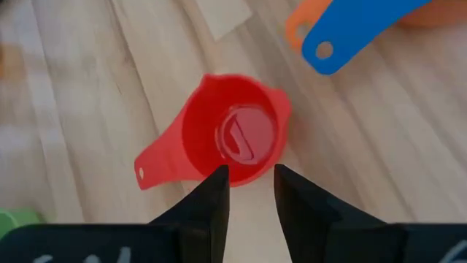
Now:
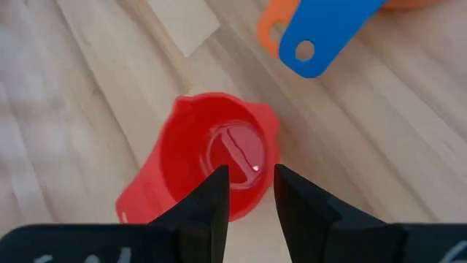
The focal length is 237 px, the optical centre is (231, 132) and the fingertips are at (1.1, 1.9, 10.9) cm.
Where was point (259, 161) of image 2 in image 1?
[268, 144]
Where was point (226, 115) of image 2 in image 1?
[246, 97]
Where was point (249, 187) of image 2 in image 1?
[256, 165]
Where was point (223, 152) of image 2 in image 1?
[236, 130]
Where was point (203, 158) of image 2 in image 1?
[219, 132]
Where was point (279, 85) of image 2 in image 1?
[295, 78]
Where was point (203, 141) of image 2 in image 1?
[221, 117]
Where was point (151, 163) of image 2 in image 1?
[171, 131]
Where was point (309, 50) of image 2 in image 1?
[328, 51]
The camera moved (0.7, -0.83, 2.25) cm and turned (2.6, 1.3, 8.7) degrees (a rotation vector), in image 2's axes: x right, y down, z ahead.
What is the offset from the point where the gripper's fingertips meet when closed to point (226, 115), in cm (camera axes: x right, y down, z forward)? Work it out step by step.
Same point in image 1: (246, 97)
Lens distortion: small
Without the rotation = (246, 97) rotated by (-2.6, -1.3, -8.7) degrees = (236, 106)
Parallax in x = 236 − 226 = 10 px
Pixels from centre = 236 − 231 = 5 px
Depth = (focal length × move right − pixels from centre × move ahead) ÷ parallax = (237 × 0.7 − 5 × 2.25) ÷ 10 = (165.9 − 11.25) ÷ 10 = 154.65 ÷ 10 = 15.5 cm
Right of the camera = (x − centre x) × depth ÷ focal length = (226 − 231) × 15.5 ÷ 237 = -0.3 cm
Down from the camera = (y − centre y) × depth ÷ focal length = (115 − 132) × 15.5 ÷ 237 = -1.1 cm
From the fingertips = (right, down, depth) − fingertips = (-0.3, -1.1, 15.5) − (1.1, 1.9, 10.9) = (-1.4, -3.0, 4.6) cm
Is that point where the fingertips would close? no
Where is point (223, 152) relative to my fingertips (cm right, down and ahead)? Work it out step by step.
Same point in image 1: (236, 130)
Lens distortion: small
Without the rotation = (236, 130) rotated by (-2.6, -1.3, -8.7) degrees = (231, 140)
Parallax in y = 140 − 152 = -12 px
Pixels from centre = 140 − 132 = 8 px
Depth = (focal length × move down − pixels from centre × move ahead) ÷ parallax = (237 × (-0.83) − 8 × 2.25) ÷ (-12) = (-196.71 − 18) ÷ (-12) = -214.71 ÷ (-12) = 17.9 cm
Right of the camera = (x − centre x) × depth ÷ focal length = (223 − 231) × 17.9 ÷ 237 = -0.6 cm
Down from the camera = (y − centre y) × depth ÷ focal length = (152 − 132) × 17.9 ÷ 237 = 1.5 cm
From the fingertips = (right, down, depth) − fingertips = (-0.6, 1.5, 17.9) − (1.1, 1.9, 10.9) = (-1.7, -0.4, 7.0) cm
Is that point where the fingertips would close? no
